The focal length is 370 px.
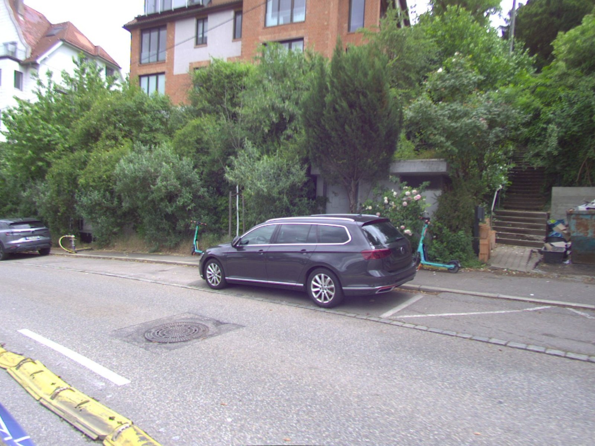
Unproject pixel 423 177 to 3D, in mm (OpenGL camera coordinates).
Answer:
(3384, 1210, -10126)

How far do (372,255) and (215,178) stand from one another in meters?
9.96

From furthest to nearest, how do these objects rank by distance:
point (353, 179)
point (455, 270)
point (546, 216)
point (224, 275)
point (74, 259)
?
point (74, 259), point (546, 216), point (353, 179), point (455, 270), point (224, 275)

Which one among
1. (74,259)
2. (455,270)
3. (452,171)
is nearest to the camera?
(455,270)

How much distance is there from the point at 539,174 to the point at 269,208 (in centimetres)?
1310

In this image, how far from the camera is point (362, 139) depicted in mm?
8972

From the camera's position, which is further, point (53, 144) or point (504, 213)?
point (53, 144)

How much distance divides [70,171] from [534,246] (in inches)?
727

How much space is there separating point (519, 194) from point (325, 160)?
34.3ft

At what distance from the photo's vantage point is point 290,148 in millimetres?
11421

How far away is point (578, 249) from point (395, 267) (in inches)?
313

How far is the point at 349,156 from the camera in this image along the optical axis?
919 centimetres

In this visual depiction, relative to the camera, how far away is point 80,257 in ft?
48.4

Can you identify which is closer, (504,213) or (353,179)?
(353,179)

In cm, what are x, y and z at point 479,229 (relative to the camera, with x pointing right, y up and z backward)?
(472, -17, -980)

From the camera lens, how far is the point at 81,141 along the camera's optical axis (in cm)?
1825

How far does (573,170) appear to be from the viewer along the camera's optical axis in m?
13.0

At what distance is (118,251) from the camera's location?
15.8 metres

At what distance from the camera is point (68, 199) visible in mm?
17382

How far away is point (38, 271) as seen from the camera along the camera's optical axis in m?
11.5

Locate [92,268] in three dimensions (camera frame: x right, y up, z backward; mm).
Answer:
(-6427, -1399, -11462)

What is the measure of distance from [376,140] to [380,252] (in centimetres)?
412

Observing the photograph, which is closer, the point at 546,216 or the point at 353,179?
the point at 353,179
